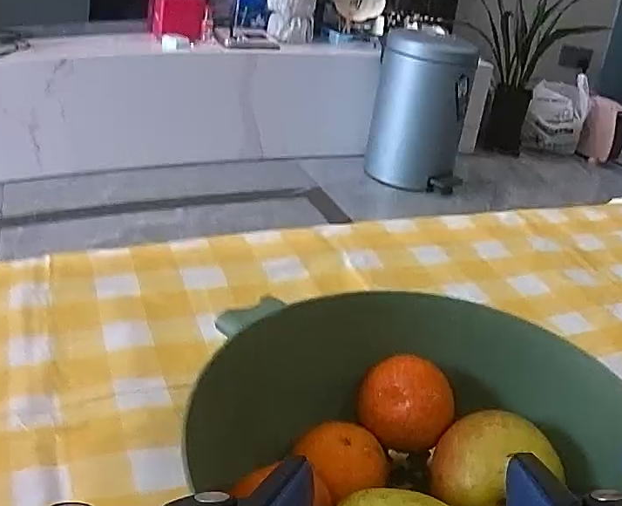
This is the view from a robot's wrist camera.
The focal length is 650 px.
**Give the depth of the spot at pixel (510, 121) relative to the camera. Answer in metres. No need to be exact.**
2.05 m.

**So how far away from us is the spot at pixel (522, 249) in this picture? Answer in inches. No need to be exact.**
The camera is 22 in from the spot at pixel (522, 249).

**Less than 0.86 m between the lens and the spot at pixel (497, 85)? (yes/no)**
no

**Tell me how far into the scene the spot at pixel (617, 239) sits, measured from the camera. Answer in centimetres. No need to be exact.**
Roughly 61 cm.

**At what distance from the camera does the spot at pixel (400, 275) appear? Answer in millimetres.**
Approximately 492 mm.

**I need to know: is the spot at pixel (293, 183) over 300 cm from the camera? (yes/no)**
no

